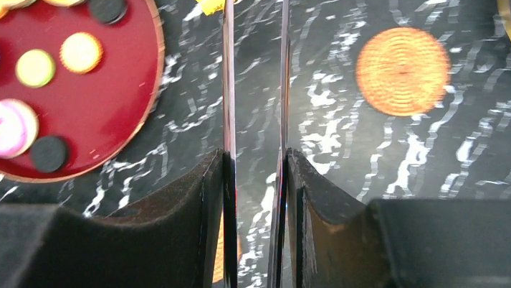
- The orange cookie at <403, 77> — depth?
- It's about 36.9 centimeters away.
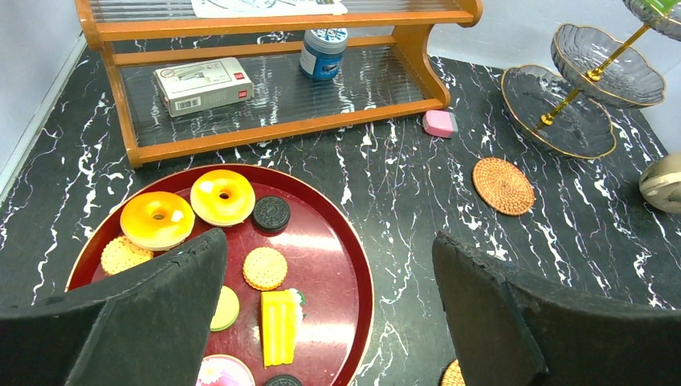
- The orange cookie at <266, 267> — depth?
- It's about 38.1 centimeters away.
